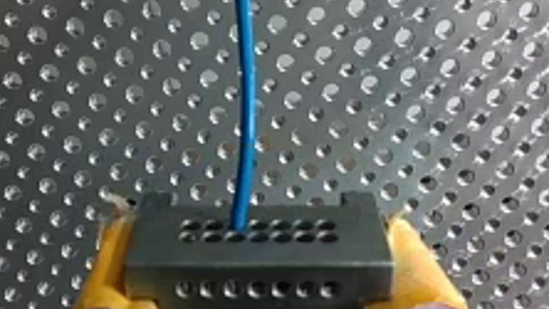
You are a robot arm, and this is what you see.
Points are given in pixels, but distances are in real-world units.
Query: What is the direct line distance between the spot at pixel x=16, y=278 and the spot at pixel x=35, y=196?
Result: About 53 mm, straight-line.
Query: The spot at pixel x=545, y=152 is how far from the camera?
Result: 391 mm, roughly.
Query: Depth of the spot at pixel x=169, y=92 from the viewer?
Result: 382 mm, roughly.
Query: Could you work out the distance between the spot at pixel x=545, y=152 and the spot at pixel x=527, y=166?
Result: The distance is about 11 mm.
Query: Please compute the straight-line distance between the spot at pixel x=508, y=241 and the spot at pixel x=325, y=176.
Result: About 106 mm apart.
